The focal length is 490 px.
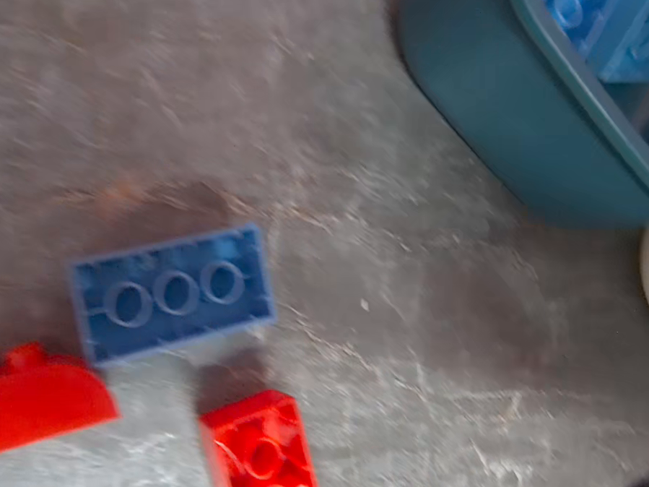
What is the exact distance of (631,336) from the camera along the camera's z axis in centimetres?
29.1

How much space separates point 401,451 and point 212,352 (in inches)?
3.67

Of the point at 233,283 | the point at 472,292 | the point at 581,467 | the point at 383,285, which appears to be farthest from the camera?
the point at 581,467

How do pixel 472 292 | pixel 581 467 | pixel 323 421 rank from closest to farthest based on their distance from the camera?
pixel 323 421
pixel 472 292
pixel 581 467

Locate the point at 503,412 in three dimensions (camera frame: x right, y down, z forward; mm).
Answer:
(77, 73, 246)

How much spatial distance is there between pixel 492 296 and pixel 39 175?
7.88 inches

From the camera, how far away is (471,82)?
209mm

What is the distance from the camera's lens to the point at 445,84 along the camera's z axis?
0.219 m

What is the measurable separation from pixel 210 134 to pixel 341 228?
0.213 feet

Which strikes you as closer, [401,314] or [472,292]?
[401,314]

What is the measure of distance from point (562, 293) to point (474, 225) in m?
0.059

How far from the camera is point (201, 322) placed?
155 mm

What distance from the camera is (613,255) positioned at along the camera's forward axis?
0.289m

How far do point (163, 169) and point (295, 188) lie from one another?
0.054 metres

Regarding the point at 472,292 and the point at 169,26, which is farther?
the point at 472,292

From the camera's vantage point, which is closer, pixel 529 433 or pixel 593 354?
pixel 529 433

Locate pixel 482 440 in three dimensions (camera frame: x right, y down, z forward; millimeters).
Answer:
(67, 83, 238)

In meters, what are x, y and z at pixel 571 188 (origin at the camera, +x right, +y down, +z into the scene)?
(0.090, -0.018, 0.223)

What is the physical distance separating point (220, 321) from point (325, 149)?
3.38 inches

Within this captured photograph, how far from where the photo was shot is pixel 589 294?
0.278m

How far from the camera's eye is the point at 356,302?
0.211 meters

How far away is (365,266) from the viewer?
0.215m

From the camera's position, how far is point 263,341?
0.617 feet
